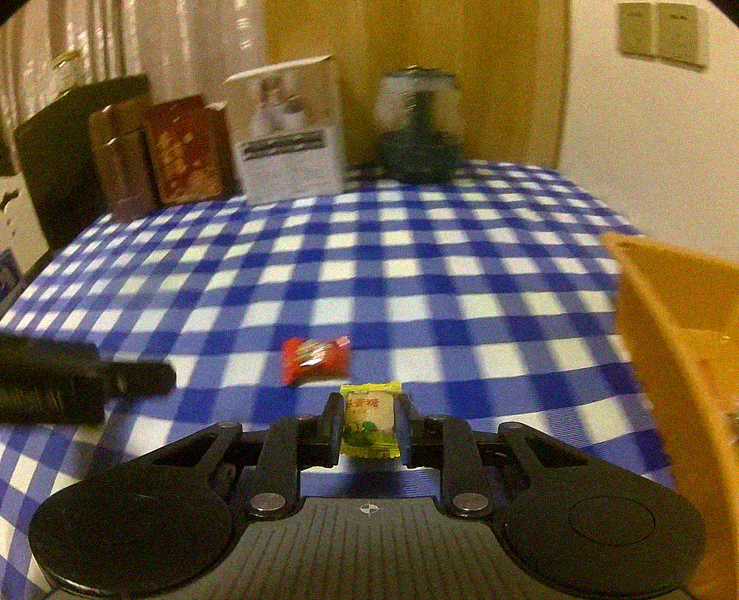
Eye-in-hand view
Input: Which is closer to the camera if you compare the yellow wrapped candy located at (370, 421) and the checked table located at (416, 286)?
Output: the yellow wrapped candy
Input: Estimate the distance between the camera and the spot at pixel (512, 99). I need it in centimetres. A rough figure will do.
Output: 46 cm
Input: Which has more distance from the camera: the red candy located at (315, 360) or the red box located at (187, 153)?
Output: the red box
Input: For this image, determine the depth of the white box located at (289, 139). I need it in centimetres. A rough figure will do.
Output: 38 cm
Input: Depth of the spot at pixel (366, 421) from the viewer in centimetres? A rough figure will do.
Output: 13 cm
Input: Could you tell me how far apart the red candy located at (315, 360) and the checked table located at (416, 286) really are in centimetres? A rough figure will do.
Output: 11 cm
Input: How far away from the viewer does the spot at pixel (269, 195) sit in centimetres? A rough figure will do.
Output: 43 cm
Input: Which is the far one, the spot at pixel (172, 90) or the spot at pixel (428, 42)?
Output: the spot at pixel (172, 90)
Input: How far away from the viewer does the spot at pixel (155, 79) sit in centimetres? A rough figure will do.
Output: 99 cm
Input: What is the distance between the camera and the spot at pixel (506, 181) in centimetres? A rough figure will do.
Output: 46 cm
